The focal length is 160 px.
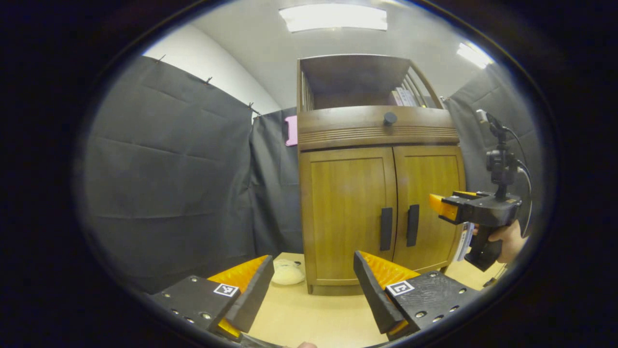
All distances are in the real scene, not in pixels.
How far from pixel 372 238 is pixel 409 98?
0.672ft

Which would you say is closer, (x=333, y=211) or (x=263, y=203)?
(x=333, y=211)

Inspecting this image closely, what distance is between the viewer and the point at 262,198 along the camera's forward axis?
1.446 ft

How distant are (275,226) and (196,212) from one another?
230 millimetres

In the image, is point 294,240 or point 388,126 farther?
point 294,240

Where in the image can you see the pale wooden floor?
(309, 314)

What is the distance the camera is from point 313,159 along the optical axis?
4.24 inches

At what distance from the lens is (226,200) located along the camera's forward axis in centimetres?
36.7

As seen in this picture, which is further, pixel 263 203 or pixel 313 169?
pixel 263 203

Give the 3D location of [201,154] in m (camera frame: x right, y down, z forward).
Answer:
(-0.268, -0.064, 0.318)

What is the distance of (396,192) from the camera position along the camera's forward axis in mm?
95

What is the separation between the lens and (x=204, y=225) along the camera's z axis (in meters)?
0.330

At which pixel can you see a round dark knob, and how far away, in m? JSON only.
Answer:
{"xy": [389, 118], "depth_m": 0.092}

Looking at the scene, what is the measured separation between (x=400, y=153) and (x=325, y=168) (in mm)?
57

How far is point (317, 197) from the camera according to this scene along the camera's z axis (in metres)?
0.105

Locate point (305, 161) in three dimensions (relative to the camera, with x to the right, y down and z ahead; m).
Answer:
(-0.002, -0.013, 0.109)

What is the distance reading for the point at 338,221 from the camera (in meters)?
0.101

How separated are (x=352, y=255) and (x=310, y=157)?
87mm

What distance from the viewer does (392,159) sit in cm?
9.8
